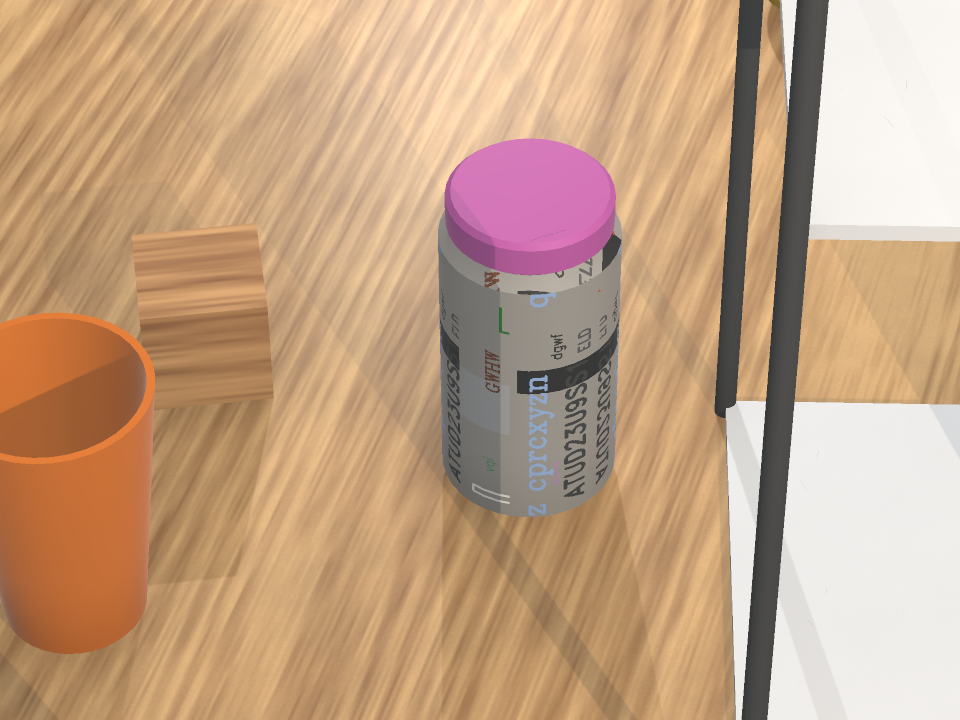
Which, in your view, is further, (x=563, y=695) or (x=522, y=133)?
(x=522, y=133)

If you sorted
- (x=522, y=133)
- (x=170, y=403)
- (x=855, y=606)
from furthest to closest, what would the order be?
(x=522, y=133) → (x=170, y=403) → (x=855, y=606)

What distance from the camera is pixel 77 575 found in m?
1.148

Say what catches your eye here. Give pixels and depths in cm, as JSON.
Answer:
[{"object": "cup", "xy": [78, 497], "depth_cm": 111.6}]

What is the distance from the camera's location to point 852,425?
49.50 inches

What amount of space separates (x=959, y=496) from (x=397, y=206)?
0.907 feet

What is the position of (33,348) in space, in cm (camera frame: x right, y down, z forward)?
(-15.8, -0.4, 115.7)

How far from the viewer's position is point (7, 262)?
52.59 inches

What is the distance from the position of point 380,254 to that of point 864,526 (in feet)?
0.799

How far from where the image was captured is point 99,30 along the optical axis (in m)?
1.446

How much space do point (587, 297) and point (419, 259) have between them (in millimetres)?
193

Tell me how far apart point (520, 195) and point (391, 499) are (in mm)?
149

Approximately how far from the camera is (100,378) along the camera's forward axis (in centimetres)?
116.3

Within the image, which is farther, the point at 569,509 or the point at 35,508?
the point at 569,509

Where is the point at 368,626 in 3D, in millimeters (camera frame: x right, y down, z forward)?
(-41, 97, 1192)

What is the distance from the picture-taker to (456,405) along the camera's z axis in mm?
1202

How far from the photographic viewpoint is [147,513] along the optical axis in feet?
3.806

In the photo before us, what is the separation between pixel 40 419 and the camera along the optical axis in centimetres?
117.7
